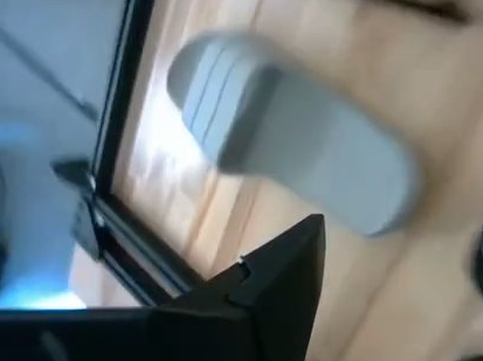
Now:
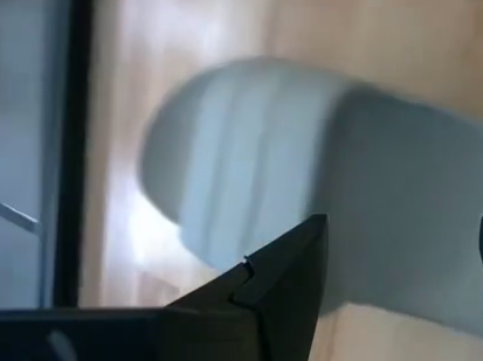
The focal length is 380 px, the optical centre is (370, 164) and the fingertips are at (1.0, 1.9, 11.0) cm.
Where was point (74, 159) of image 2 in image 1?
[133, 57]
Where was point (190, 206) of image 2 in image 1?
[187, 105]
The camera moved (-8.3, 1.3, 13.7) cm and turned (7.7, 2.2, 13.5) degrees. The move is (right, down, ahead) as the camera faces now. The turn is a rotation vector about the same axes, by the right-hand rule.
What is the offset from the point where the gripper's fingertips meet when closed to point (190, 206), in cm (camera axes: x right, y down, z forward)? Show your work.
Match in image 1: (187, 105)
Lens distortion: small
Corrected for the turn = (187, 105) rotated by (-7.7, -2.2, -13.5) degrees = (167, 202)
Parallax in x = 167 - 190 = -23 px
Pixels from centre = 167 - 370 = -203 px
Depth = (focal length * move right - pixels from centre * move ahead) / parallax = (380 * (-8.3) - (-203) * 13.7) / (-23) = (-3154 - (-2781.1)) / (-23) = -372.9 / (-23) = 16.2 cm
Right of the camera = (x - centre x) * depth / focal length = (190 - 370) * 16.2 / 380 = -7.7 cm
Down from the camera = (y - centre y) * depth / focal length = (206 - 164) * 16.2 / 380 = 1.8 cm
Offset = (right, down, depth) - fingertips = (-7.7, 1.8, 16.2) - (1.0, 1.9, 11.0) = (-8.7, -0.1, 5.2) cm
Between the fingers? no
